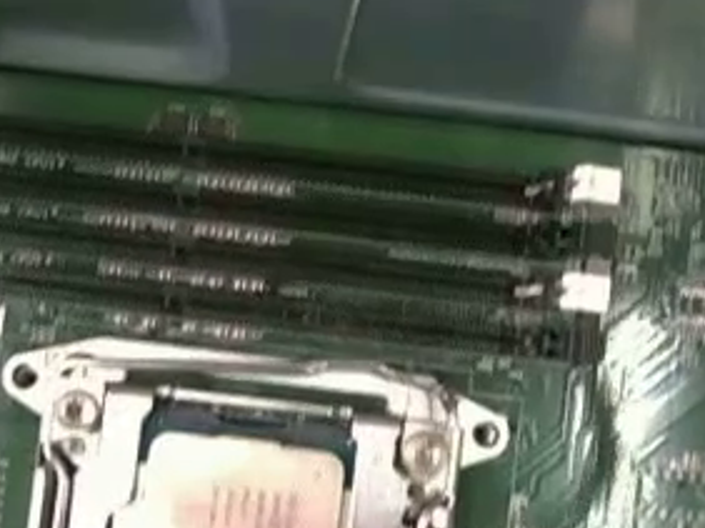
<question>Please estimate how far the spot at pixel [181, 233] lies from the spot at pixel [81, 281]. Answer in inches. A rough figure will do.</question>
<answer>Roughly 1 inch.</answer>
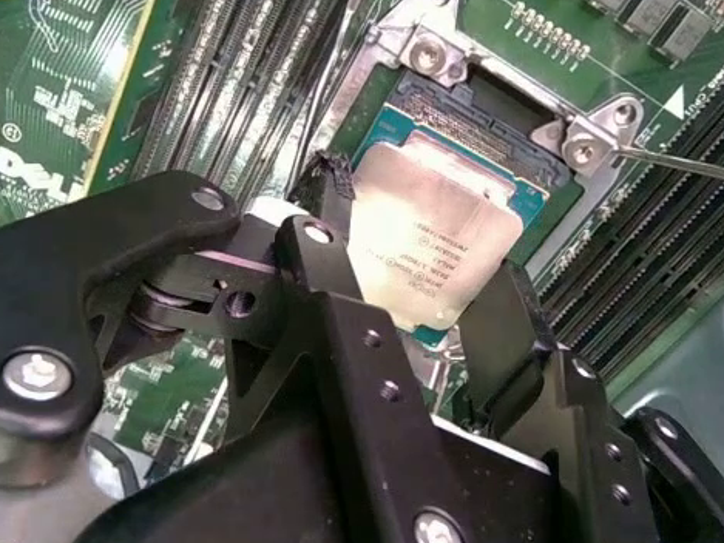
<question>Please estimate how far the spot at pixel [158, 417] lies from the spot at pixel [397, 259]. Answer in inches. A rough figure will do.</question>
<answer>Roughly 5 inches.</answer>
